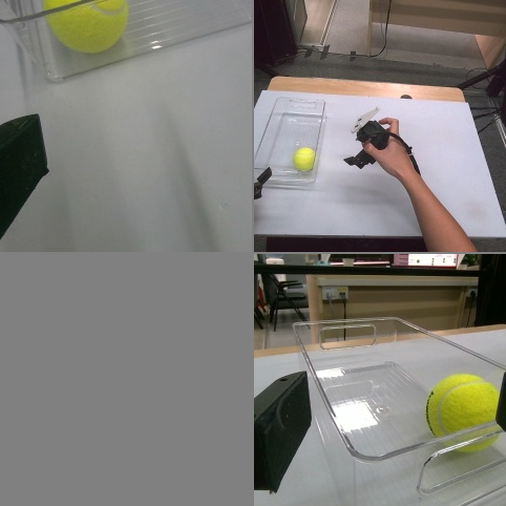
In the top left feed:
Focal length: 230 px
Estimate how far from the lens the bin seen at (213,20) is. In cm, please.

22.7

What depth would a depth sensor at the camera report for the point at (124,100)? In cm, please.

20.6

From where the camera is, is the point at (133,28) the more distant one compared to the point at (167,205)? Return a boolean.

True

am i right that the point at (7,97) is further from camera than the ball seen at (87,24)
Return a boolean.

True

I'd like the distance from the camera to the point at (233,110). In cm, please.

19.2

At what distance from the camera does the point at (167,124) appear? In cm, please.

19.5

How far from the camera would you say the point at (36,233) is? In cm, please.

17.6

Give the 3D distance separating the ball seen at (87,24) and the bin seen at (213,20). In cm, please.

13.4

